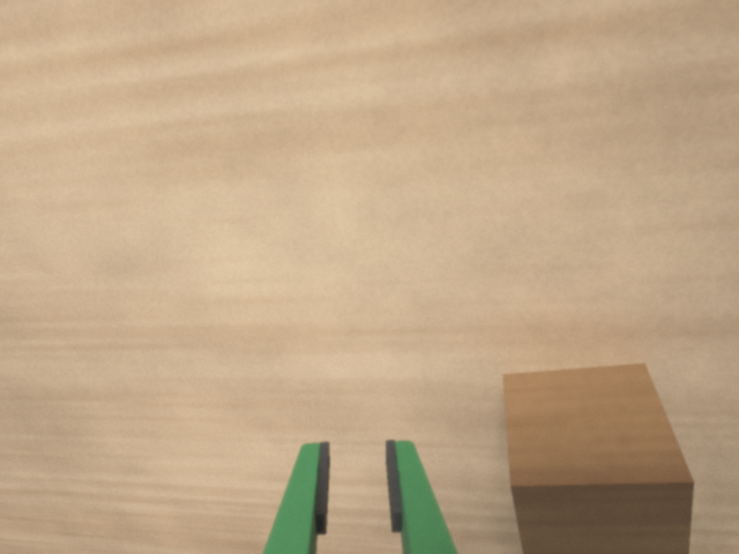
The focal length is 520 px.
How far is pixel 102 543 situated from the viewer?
0.662 ft

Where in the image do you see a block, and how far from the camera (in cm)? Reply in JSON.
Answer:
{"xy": [595, 463], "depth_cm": 9.9}

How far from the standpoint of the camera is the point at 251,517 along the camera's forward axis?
0.176 meters

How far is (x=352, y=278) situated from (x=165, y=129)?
0.162ft

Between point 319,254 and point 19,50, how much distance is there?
0.071 m

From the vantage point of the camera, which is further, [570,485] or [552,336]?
[552,336]

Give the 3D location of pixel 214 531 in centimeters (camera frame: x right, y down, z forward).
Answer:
(-5.5, 8.9, 18.4)

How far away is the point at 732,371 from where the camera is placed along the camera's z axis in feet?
0.375

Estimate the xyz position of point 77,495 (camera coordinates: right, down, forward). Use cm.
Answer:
(-10.4, 7.8, 18.6)

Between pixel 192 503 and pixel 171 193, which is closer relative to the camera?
pixel 171 193

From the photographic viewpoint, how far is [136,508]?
0.184 m

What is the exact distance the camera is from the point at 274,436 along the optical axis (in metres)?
0.151

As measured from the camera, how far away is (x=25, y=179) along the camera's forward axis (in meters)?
0.118

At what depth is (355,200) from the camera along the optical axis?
0.352 ft

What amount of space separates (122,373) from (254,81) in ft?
0.308

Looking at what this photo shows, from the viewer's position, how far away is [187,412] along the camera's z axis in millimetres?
152

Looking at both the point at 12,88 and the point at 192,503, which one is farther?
the point at 192,503

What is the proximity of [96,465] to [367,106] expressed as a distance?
0.498ft
